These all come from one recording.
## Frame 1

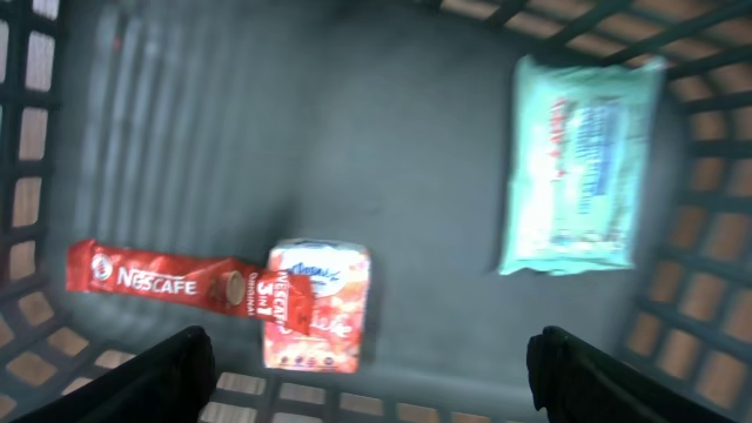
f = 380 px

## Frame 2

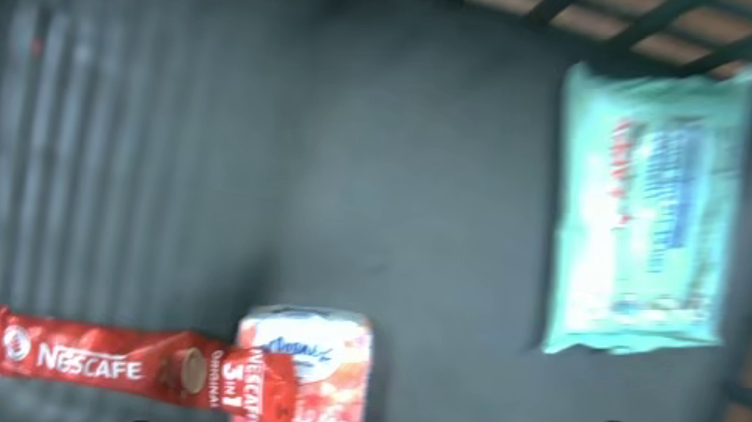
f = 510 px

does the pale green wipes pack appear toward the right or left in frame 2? right
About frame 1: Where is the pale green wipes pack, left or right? right
